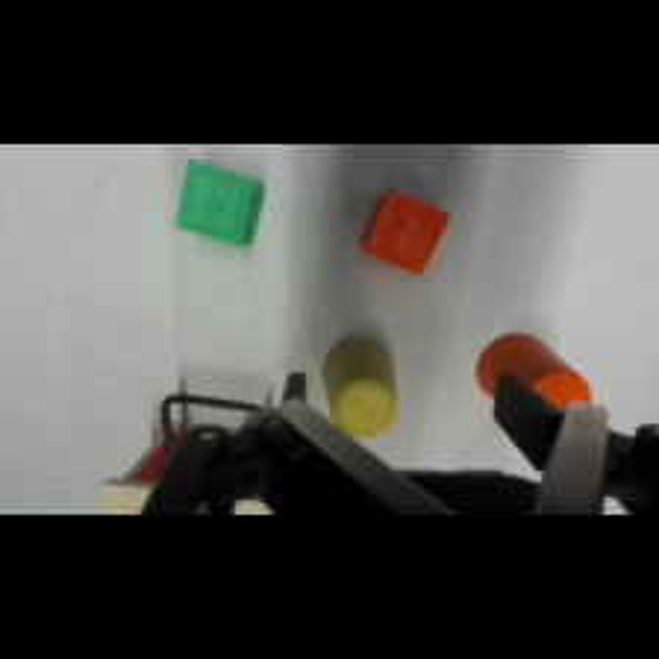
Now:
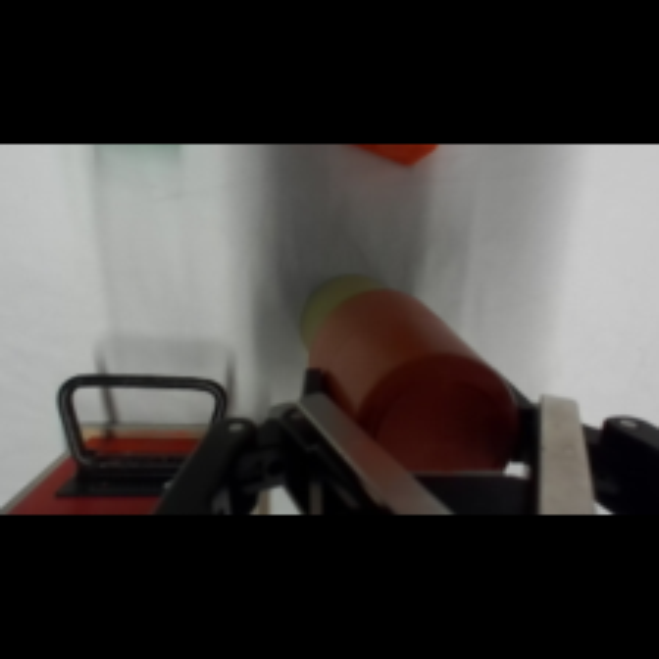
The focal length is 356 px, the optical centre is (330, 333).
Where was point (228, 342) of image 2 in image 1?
[270, 376]
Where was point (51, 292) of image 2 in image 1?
[156, 332]
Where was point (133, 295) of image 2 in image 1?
[210, 339]
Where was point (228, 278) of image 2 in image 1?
[275, 333]
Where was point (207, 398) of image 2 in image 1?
[251, 413]
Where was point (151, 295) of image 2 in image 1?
[221, 340]
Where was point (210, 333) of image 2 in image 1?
[258, 369]
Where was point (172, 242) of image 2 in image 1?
[239, 307]
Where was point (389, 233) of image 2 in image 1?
[391, 313]
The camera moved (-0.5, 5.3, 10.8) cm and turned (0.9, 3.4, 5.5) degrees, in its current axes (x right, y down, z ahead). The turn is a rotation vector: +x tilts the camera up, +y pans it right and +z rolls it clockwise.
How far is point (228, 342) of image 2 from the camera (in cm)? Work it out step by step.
In image 1: (270, 376)
Lens distortion: small
Corrected for the turn = (270, 376) rotated by (-0.9, -3.4, -5.5) degrees = (253, 389)
Parallax in y = 389 − 342 = 47 px
Pixels from centre = 389 − 333 = 56 px
Depth = (focal length × move down − pixels from centre × move ahead) ÷ parallax = (356 × 5.3 − 56 × 10.8) ÷ 47 = (1886.8 − 604.8) ÷ 47 = 1282 ÷ 47 = 27.3 cm
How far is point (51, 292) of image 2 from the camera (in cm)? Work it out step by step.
In image 1: (156, 332)
Lens distortion: small
Corrected for the turn = (156, 332) rotated by (-0.9, -3.4, -5.5) degrees = (130, 356)
Parallax in x = 130 − 51 = 79 px
Pixels from centre = 130 − 330 = -200 px
Depth = (focal length × move right − pixels from centre × move ahead) ÷ parallax = (356 × (-0.5) − (-200) × 10.8) ÷ 79 = (-178 − (-2160)) ÷ 79 = 1982 ÷ 79 = 25.1 cm
